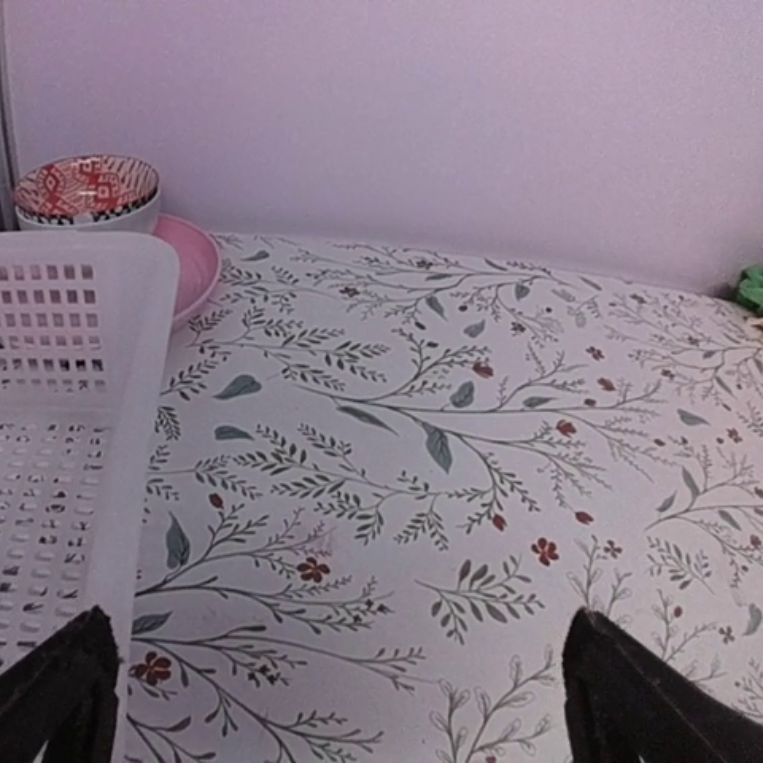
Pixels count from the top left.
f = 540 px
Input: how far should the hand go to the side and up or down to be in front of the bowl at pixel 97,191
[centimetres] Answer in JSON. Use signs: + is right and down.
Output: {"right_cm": -21.3, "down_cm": -4.9}
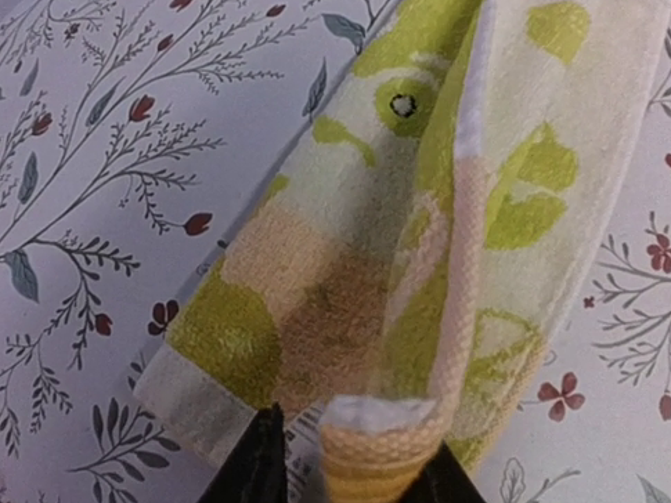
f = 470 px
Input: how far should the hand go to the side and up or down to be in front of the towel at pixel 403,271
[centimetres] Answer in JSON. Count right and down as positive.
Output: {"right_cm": 1.8, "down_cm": -0.8}
